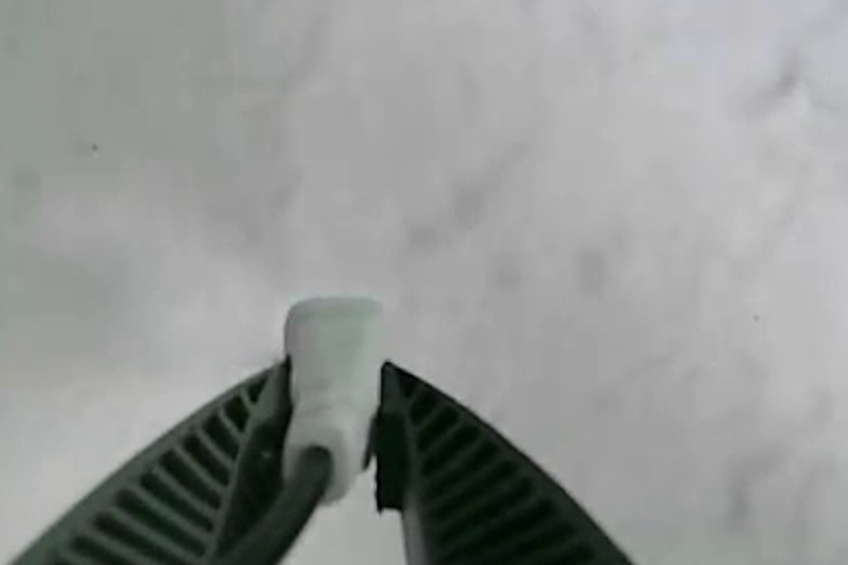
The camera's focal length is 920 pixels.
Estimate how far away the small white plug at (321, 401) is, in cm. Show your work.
Actual span ≈ 1.2 cm
Opposite edges: (291, 401), (377, 401)
Apparent span = 377 − 291 = 86 px
Distance = focal length × actual span ÷ apparent span = 920 × 1.2 ÷ 86 = 12.8 cm
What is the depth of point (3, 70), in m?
0.154
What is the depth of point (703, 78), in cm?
18.5
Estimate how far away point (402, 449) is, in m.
0.117
